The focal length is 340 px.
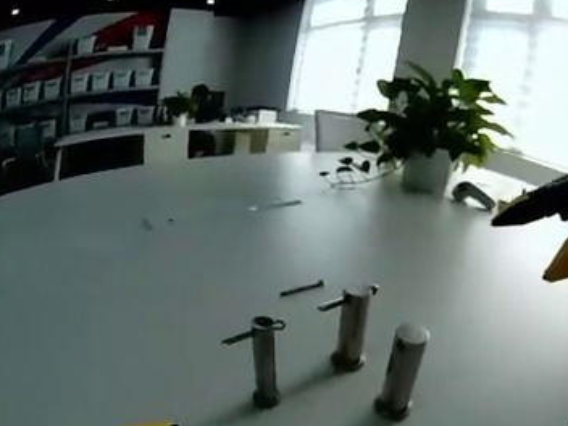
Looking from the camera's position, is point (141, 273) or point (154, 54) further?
point (154, 54)

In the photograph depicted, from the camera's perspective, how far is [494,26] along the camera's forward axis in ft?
6.821

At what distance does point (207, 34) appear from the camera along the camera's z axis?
199.46 inches

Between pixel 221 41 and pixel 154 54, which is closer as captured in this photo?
pixel 154 54

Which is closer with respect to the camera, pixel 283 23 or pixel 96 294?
pixel 96 294

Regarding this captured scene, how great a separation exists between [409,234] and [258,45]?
528.3cm

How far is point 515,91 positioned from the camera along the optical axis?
202.6 centimetres

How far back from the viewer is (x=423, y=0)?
8.260 ft

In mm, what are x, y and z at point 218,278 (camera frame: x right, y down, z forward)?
(-72, 68, 363)

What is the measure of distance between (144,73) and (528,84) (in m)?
4.901

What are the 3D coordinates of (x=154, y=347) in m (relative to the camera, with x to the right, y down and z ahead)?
(-0.111, 0.101, 0.250)

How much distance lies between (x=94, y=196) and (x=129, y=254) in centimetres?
36.5

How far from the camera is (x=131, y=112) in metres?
4.709

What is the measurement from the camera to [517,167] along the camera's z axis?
6.780ft

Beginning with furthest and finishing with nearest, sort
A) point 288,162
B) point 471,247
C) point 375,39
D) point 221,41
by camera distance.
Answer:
point 221,41 > point 375,39 > point 288,162 > point 471,247

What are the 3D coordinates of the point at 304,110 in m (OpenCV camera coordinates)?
(0.205, -1.305, 4.227)

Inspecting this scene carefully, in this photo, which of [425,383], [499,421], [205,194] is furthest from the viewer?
[205,194]

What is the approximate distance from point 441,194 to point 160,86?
504.9cm

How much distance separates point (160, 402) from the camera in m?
0.196

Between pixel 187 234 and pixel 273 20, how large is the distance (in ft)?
16.965

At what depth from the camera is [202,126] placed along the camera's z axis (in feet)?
10.494

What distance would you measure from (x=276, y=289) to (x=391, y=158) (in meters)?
0.575

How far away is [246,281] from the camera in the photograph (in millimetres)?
359
